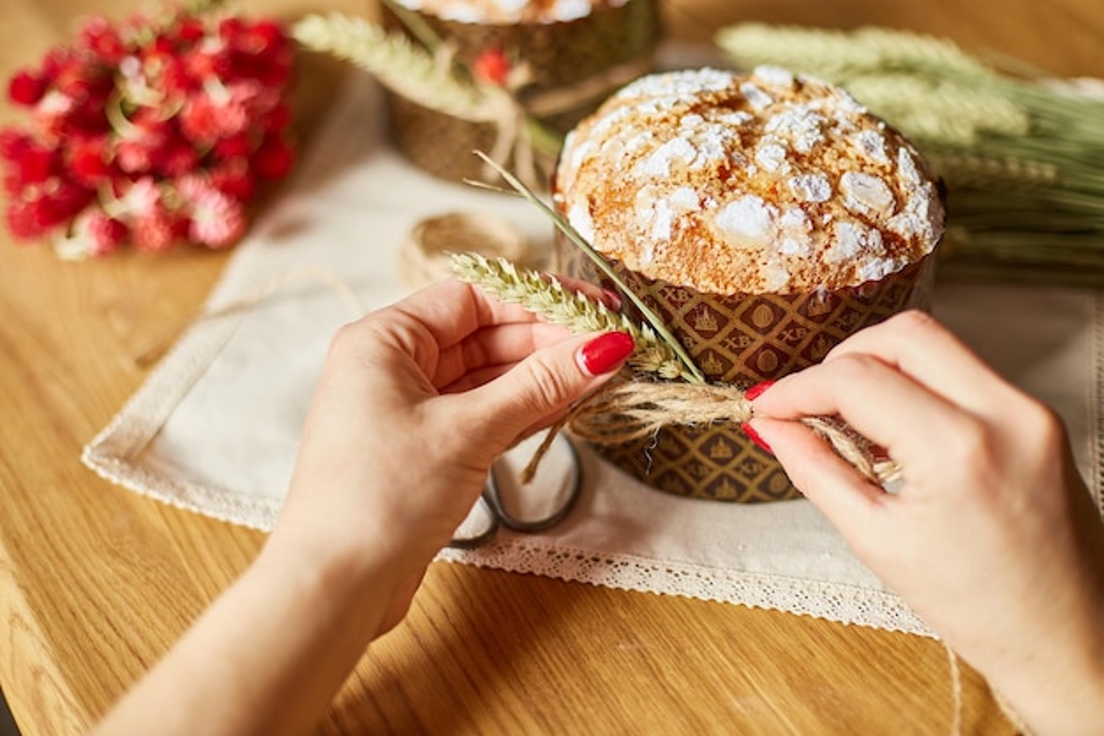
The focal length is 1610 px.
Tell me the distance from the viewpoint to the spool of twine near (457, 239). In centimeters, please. 56.9 centimeters
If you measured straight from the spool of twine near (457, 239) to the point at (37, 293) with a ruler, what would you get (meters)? 0.149 meters
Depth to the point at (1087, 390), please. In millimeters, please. 520 millimeters
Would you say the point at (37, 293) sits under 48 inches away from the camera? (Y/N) Y
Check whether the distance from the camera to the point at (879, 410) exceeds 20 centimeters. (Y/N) Y
